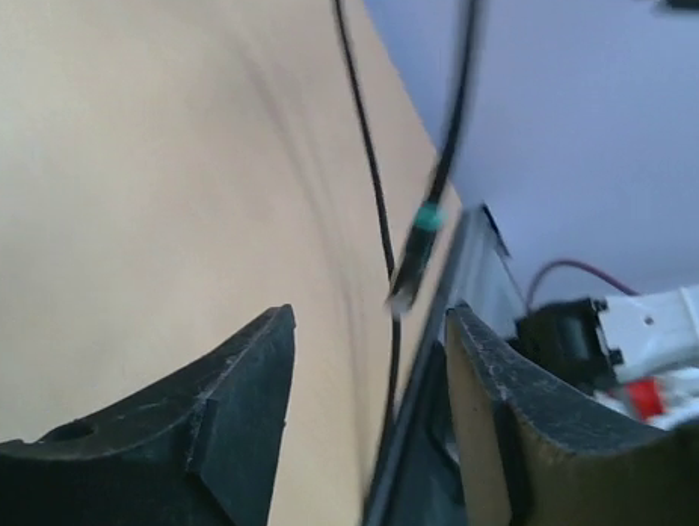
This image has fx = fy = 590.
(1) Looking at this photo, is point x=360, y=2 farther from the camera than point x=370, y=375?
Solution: Yes.
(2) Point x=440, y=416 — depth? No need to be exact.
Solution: Around 49 centimetres.
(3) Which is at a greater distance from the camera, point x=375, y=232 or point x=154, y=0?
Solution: Point x=375, y=232.
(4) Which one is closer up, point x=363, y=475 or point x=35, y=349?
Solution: Point x=35, y=349.
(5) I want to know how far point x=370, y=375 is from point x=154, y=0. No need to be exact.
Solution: Around 28 centimetres.
